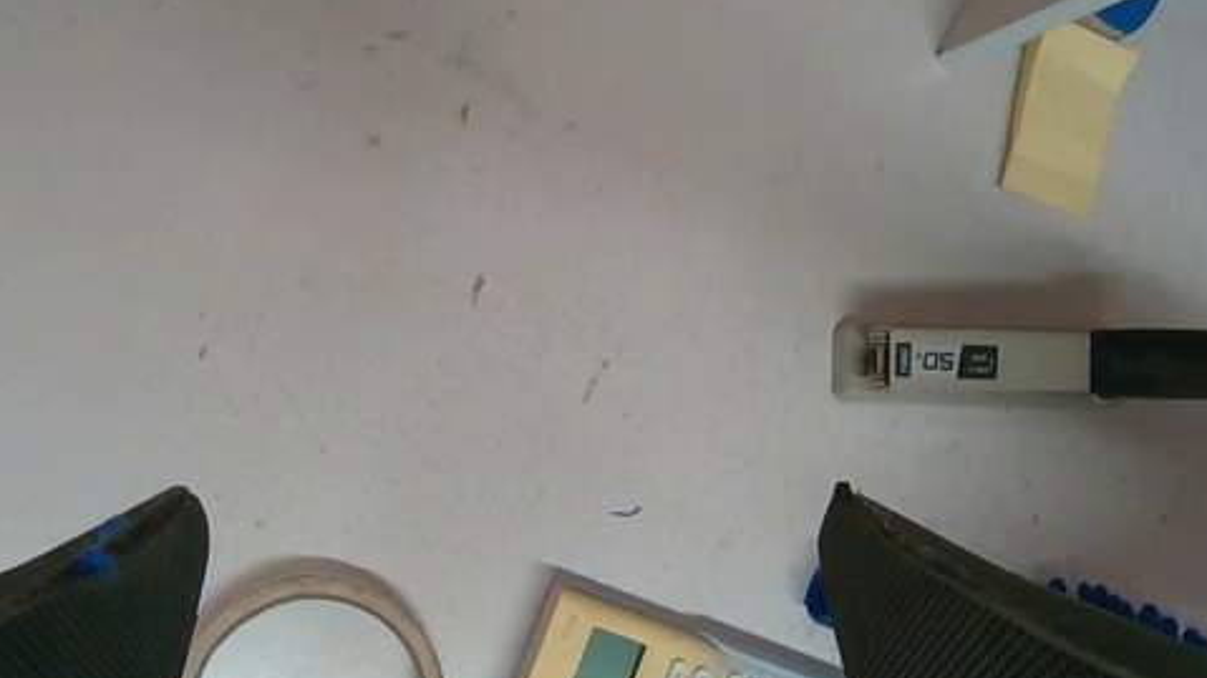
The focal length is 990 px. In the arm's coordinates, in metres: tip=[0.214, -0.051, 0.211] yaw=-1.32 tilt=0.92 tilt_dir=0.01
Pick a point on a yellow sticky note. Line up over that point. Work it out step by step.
Yellow sticky note: at (1072, 71)
Going straight down, the gripper lands at: (334, 448)
Error right in the image ~ 0.312 m
Error up in the image ~ 0.159 m
Image right, in the arm's axes = (cos(yaw), sin(yaw)) = (cos(-1.32), sin(-1.32)) = (0.248, -0.969)
Image up, in the arm's axes = (-sin(yaw), cos(yaw)) = (0.969, 0.248)
Move = error right * image right + error up * image up = 0.312 * (0.248, -0.969) + 0.159 * (0.969, 0.248) = (0.231, -0.263) m
Goal = tip + move = (0.214, -0.051) + (0.231, -0.263) = (0.445, -0.314) m
Distance to move = sqrt(0.231**2 + (-0.263)**2) = 0.350 m
Lined up before moving (within 0.02 m)? 0.350 >= 0.02, so no
